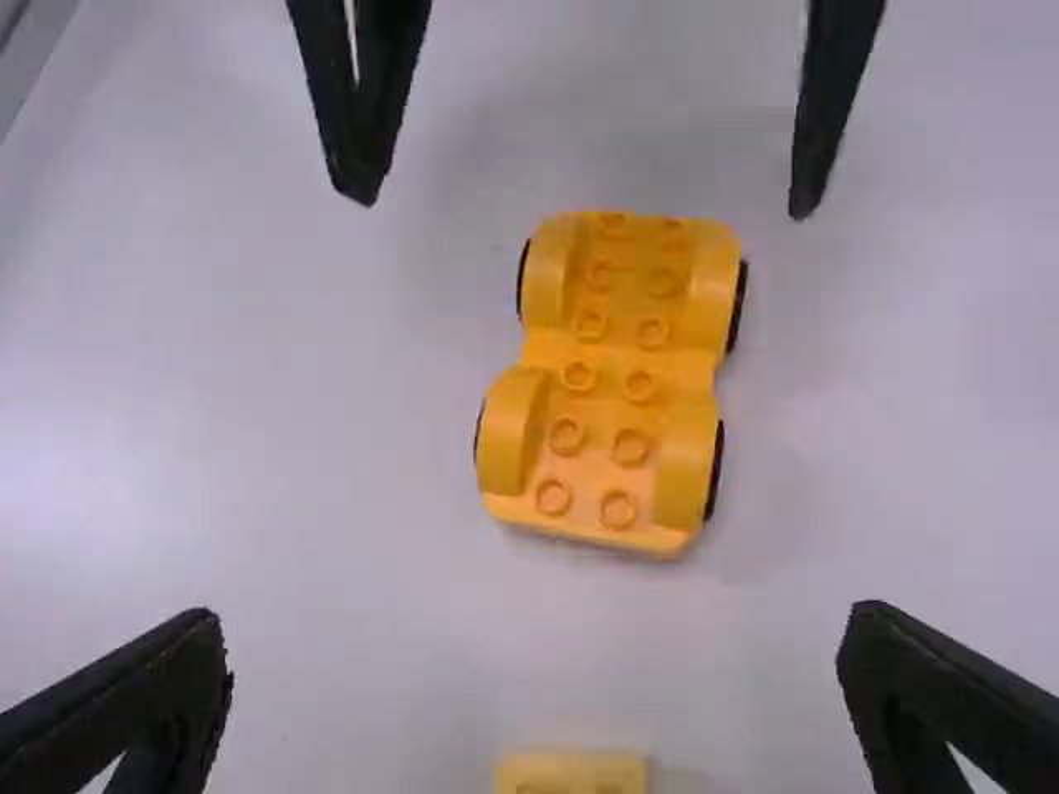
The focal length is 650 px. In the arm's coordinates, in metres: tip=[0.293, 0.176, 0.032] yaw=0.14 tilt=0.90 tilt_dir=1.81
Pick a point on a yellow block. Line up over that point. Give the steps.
Yellow block: pixel (601, 430)
Where the gripper would land: (575, 670)
Offset right in the picture ~ 0.011 m
Offset up in the picture ~ 0.053 m
Picture right, in the arm's axes = (cos(yaw), sin(yaw)) = (cos(0.14), sin(0.14)) = (0.990, 0.140)
Picture up, in the arm's axes = (-sin(yaw), cos(yaw)) = (-0.140, 0.990)
Move = offset right * picture right + offset up * picture up = 0.011 * (0.990, 0.140) + 0.053 * (-0.140, 0.990) = (0.003, 0.054) m
Target = tip + move = (0.293, 0.176) + (0.003, 0.054) = (0.296, 0.230) m
Length of the move = sqrt(0.003**2 + 0.054**2) = 0.054 m
Lined up before moving (within 0.02 m)? 0.054 >= 0.02, so no
